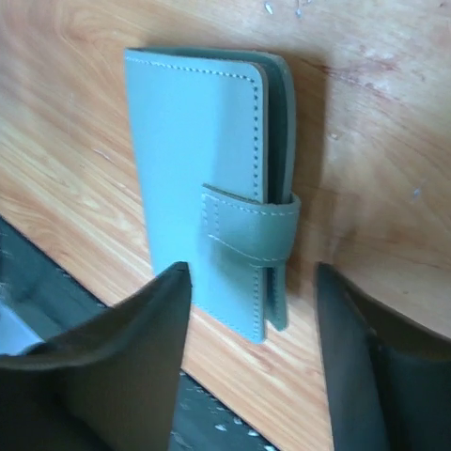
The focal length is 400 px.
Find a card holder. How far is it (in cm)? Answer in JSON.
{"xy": [210, 96], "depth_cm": 12.6}
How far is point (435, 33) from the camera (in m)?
0.10
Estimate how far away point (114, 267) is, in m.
0.25
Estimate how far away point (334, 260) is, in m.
0.15
